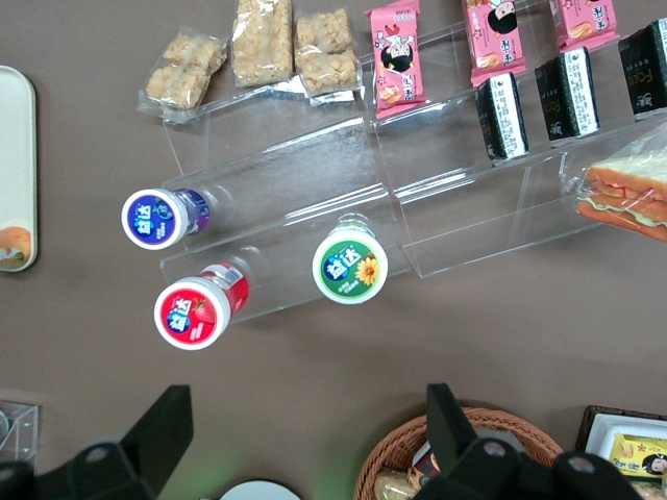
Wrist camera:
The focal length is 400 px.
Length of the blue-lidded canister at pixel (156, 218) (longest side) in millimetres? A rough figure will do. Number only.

88

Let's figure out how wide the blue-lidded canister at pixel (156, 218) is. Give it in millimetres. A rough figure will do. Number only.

52

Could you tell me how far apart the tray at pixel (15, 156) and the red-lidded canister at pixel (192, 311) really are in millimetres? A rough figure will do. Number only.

425

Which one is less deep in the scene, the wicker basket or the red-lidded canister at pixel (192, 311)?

red-lidded canister

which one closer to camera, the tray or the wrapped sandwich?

wrapped sandwich

